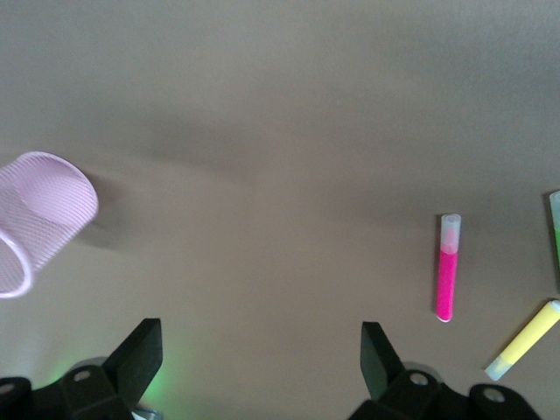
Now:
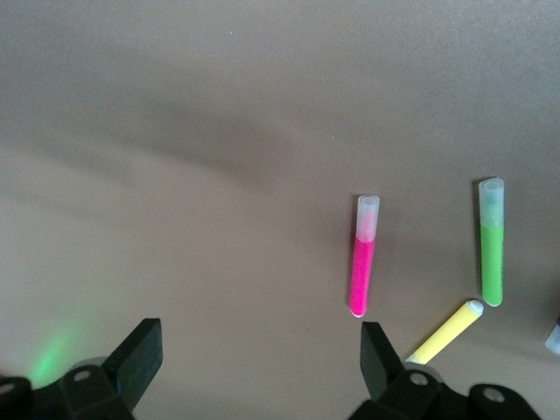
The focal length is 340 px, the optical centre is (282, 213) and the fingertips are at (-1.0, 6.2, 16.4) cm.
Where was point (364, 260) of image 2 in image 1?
[449, 270]
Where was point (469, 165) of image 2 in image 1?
[538, 181]
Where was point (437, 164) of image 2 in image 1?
[510, 183]
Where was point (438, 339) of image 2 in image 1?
[524, 339]
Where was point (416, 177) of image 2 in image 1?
[491, 195]
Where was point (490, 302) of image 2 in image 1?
out of view
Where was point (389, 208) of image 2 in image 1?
[469, 223]
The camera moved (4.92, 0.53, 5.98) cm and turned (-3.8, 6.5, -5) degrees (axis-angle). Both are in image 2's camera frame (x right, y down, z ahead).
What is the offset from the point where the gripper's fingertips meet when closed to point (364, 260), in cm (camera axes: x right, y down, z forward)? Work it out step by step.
Match in image 1: (449, 270)
Lens distortion: small
Corrected for the turn = (449, 270) rotated by (3.8, -6.5, 5) degrees = (398, 257)
Parallax in x = 398 - 364 = 34 px
Pixels from centre = 398 - 282 = 116 px
Depth = (focal length * move right - pixels from centre * move ahead) / parallax = (340 * 4.92 - 116 * 5.98) / 34 = (1672.8 - 693.68) / 34 = 979.12 / 34 = 28.8 cm
Right of the camera = (x - centre x) * depth / focal length = (364 - 282) * 28.8 / 340 = 6.9 cm
Down from the camera = (y - centre y) * depth / focal length = (260 - 213) * 28.8 / 340 = 4.0 cm
Offset = (right, down, depth) - fingertips = (6.9, 4.0, 28.8) - (-1.0, 6.2, 16.4) = (7.9, -2.2, 12.4) cm
Between the fingers? no
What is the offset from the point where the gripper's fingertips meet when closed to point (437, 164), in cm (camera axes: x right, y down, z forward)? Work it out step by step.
Match in image 1: (510, 183)
Lens distortion: small
Corrected for the turn = (510, 183) rotated by (3.8, -6.5, 5) degrees = (462, 180)
Parallax in x = 462 - 437 = 25 px
Pixels from centre = 462 - 282 = 180 px
Depth = (focal length * move right - pixels from centre * move ahead) / parallax = (340 * 4.92 - 180 * 5.98) / 25 = (1672.8 - 1076.4) / 25 = 596.4 / 25 = 23.9 cm
Right of the camera = (x - centre x) * depth / focal length = (437 - 282) * 23.9 / 340 = 10.9 cm
Down from the camera = (y - centre y) * depth / focal length = (164 - 213) * 23.9 / 340 = -3.4 cm
Offset = (right, down, depth) - fingertips = (10.9, -3.4, 23.9) - (-1.0, 6.2, 16.4) = (11.9, -9.6, 7.5) cm
Between the fingers? no
